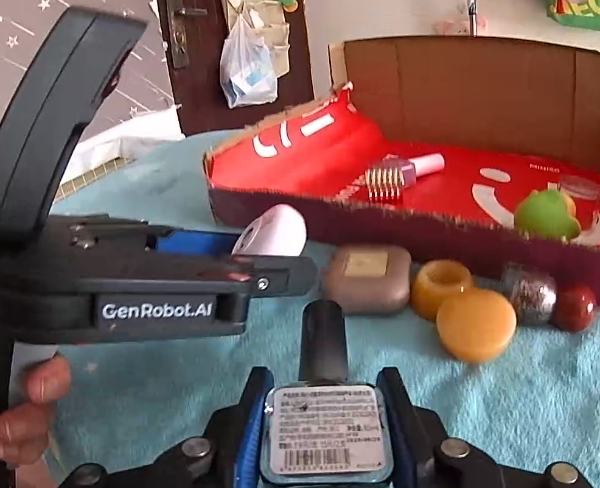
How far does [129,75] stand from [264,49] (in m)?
0.476

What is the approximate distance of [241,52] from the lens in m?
1.059

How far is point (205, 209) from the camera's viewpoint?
1.165ft

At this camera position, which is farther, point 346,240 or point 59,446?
point 346,240

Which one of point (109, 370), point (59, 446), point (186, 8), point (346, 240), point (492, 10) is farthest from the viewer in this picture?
point (492, 10)

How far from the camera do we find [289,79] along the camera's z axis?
1419 mm

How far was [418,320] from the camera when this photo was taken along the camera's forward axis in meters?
0.183

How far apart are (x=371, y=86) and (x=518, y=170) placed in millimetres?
208

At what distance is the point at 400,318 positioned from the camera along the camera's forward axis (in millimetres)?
186

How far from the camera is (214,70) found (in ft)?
3.524

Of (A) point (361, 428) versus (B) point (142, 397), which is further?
(B) point (142, 397)

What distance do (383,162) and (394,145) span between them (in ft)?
0.430

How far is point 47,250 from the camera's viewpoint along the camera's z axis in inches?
3.62

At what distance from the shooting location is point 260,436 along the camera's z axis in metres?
0.089

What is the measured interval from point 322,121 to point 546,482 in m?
0.413

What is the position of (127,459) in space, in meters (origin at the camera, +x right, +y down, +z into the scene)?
(-0.078, 0.091, 0.130)

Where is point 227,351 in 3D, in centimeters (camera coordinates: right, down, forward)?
(-3.8, 5.5, 18.4)
